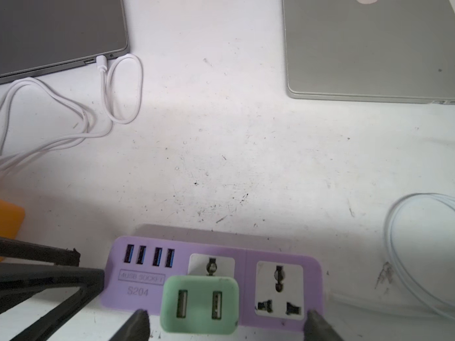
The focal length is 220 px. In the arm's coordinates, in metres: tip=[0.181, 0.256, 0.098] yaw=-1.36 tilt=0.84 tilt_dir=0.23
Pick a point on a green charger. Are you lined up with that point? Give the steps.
Green charger: at (199, 299)
Where the gripper would land if it went straight down: (224, 315)
Error right in the image: about -0.013 m
Error up in the image: about 0.008 m
Image right, in the arm's axes = (cos(yaw), sin(yaw)) = (cos(-1.36), sin(-1.36)) = (0.209, -0.978)
Image up, in the arm's axes = (-sin(yaw), cos(yaw)) = (0.978, 0.209)
Move = error right * image right + error up * image up = -0.013 * (0.209, -0.978) + 0.008 * (0.978, 0.209) = (0.005, 0.014) m
Goal = tip + move = (0.181, 0.256) + (0.005, 0.014) = (0.186, 0.270) m
Length of the move = sqrt(0.005^2 + 0.014^2) = 0.015 m
Lined up (within 0.02 m)? 0.015 < 0.02, so yes
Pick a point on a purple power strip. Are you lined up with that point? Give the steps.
Purple power strip: at (134, 282)
Where the gripper would land if it went straight down: (224, 315)
Error right in the image: about -0.065 m
Error up in the image: about 0.016 m
Image right, in the arm's axes = (cos(yaw), sin(yaw)) = (cos(-1.36), sin(-1.36)) = (0.209, -0.978)
Image up, in the arm's axes = (-sin(yaw), cos(yaw)) = (0.978, 0.209)
Move = error right * image right + error up * image up = -0.065 * (0.209, -0.978) + 0.016 * (0.978, 0.209) = (0.002, 0.067) m
Goal = tip + move = (0.181, 0.256) + (0.002, 0.067) = (0.183, 0.323) m
Length of the move = sqrt(0.002^2 + 0.067^2) = 0.067 m
Lined up (within 0.02 m)? 0.067 >= 0.02, so no
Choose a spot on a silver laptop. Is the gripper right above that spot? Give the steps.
Silver laptop: at (387, 51)
Where the gripper would land if it went straight down: (224, 315)
Error right in the image: about 0.190 m
Error up in the image: about 0.257 m
Image right, in the arm's axes = (cos(yaw), sin(yaw)) = (cos(-1.36), sin(-1.36)) = (0.209, -0.978)
Image up, in the arm's axes = (-sin(yaw), cos(yaw)) = (0.978, 0.209)
Move = error right * image right + error up * image up = 0.190 * (0.209, -0.978) + 0.257 * (0.978, 0.209) = (0.291, -0.132) m
Goal = tip + move = (0.181, 0.256) + (0.291, -0.132) = (0.472, 0.124) m
Length of the move = sqrt(0.291^2 + (-0.132)^2) = 0.320 m
Lined up (within 0.02 m)? 0.320 >= 0.02, so no
